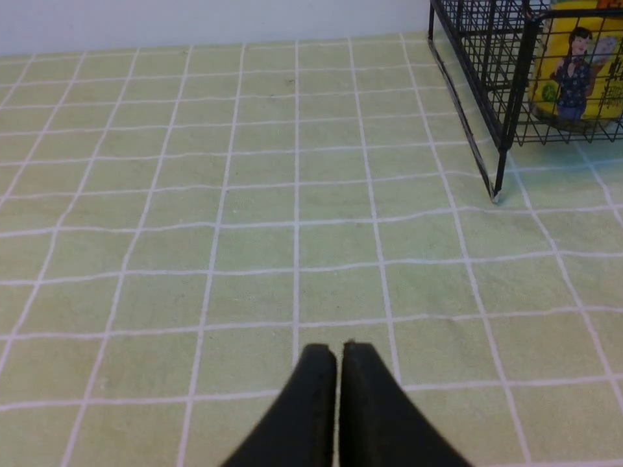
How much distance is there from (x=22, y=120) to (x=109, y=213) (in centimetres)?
15.4

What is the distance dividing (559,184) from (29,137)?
1.250 ft

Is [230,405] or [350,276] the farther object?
[350,276]

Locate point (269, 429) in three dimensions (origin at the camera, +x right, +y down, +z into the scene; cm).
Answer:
(-0.6, 2.8, 8.3)

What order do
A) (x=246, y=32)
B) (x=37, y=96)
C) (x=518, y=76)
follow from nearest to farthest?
(x=518, y=76) → (x=37, y=96) → (x=246, y=32)

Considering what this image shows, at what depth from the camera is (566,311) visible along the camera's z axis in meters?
0.299

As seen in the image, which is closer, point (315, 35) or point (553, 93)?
point (553, 93)

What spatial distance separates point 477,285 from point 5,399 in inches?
9.45

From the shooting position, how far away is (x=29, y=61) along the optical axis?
0.544m

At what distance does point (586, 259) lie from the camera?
12.82 inches

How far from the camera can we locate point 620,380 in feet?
0.877

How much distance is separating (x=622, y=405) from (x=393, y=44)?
383 mm

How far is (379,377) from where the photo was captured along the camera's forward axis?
98 mm

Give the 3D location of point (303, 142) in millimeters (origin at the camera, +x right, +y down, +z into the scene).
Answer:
(-6, -67, 429)

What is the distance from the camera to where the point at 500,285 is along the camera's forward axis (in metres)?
0.315

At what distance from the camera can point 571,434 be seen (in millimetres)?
249

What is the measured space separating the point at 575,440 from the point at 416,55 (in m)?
0.371

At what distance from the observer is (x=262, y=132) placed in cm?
44.0

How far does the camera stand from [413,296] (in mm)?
312

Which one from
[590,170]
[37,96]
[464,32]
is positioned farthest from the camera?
[37,96]

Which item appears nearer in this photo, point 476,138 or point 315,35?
point 476,138

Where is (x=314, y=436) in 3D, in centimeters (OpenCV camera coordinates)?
(0.0, 2.8, 8.0)

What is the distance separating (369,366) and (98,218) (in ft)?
1.008
